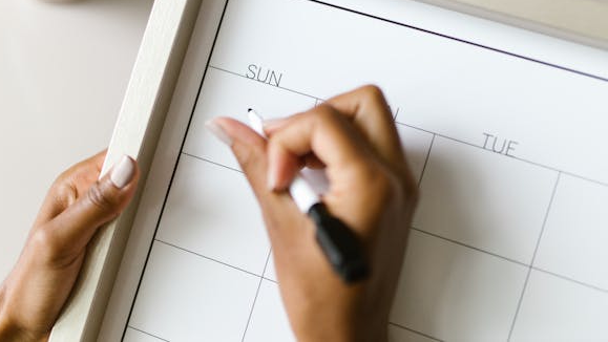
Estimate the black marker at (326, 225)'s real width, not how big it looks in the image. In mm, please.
approx. 12 mm
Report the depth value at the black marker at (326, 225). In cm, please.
approx. 52.1 cm
